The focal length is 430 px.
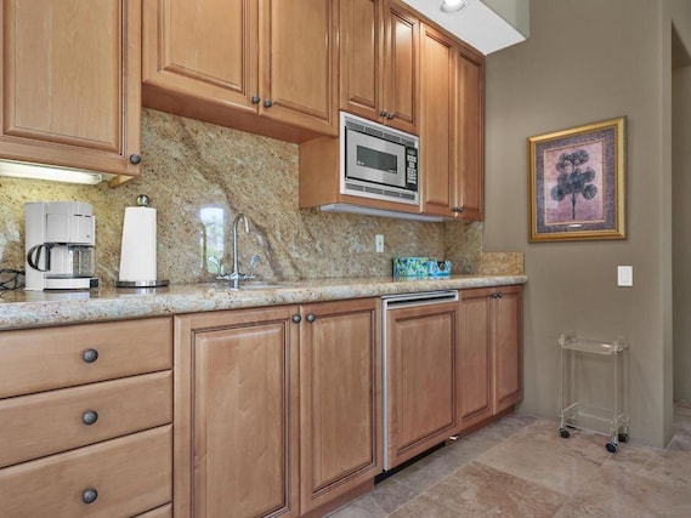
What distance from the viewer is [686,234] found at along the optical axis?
336 cm

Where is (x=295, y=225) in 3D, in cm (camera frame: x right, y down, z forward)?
(-29, -20, 247)

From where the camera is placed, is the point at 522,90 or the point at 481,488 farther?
the point at 522,90

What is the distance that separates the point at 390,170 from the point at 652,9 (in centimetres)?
174

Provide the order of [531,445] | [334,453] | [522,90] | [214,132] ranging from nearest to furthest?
[334,453]
[214,132]
[531,445]
[522,90]

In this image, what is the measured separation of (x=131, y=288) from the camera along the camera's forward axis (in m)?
1.67

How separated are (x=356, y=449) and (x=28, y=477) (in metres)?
1.19

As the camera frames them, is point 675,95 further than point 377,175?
Yes

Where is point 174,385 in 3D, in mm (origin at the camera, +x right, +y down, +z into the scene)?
(-517, 381, 1290)

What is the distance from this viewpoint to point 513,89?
308 cm

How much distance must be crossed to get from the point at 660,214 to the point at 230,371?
2462 mm

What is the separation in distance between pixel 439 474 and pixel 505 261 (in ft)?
5.13

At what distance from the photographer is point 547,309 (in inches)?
115

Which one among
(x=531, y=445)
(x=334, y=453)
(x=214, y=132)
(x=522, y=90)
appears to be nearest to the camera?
(x=334, y=453)

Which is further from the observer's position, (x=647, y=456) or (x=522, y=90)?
(x=522, y=90)

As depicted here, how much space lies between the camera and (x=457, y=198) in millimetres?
2966

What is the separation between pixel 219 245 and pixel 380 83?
1260 mm

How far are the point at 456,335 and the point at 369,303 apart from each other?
75cm

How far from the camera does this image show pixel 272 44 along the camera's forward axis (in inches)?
75.1

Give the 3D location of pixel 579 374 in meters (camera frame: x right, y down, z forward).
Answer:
(1.48, 0.73, 2.79)

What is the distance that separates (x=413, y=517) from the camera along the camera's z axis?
70.3 inches

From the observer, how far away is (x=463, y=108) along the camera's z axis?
3.02 metres

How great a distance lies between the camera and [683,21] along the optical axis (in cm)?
295
